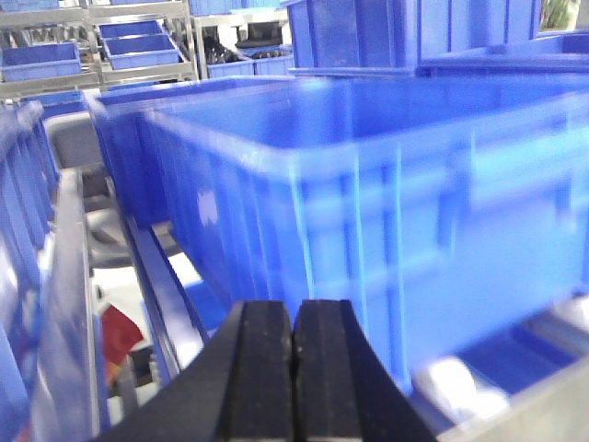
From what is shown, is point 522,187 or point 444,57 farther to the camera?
point 444,57

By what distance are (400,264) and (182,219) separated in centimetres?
29.6

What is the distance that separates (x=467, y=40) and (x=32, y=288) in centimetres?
80.3

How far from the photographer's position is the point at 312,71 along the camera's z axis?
108.4cm

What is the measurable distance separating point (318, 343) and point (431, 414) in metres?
0.272

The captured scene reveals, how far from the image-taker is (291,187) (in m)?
0.234

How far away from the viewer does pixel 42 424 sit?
300 millimetres

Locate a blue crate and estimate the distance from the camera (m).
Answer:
(386, 203), 0.257 m

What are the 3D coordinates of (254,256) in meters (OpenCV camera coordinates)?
(-0.020, 0.038, 0.306)

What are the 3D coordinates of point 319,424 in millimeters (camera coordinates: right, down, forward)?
(5, 34, 69)

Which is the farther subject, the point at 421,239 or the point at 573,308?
the point at 573,308

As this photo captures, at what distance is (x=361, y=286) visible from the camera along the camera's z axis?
0.267 m

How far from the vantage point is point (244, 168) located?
0.278 metres

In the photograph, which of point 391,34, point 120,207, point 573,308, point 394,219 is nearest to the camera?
point 394,219

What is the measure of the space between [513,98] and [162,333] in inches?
16.19

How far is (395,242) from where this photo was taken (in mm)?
265

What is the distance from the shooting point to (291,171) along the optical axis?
23.0cm

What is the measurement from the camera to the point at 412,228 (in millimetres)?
271
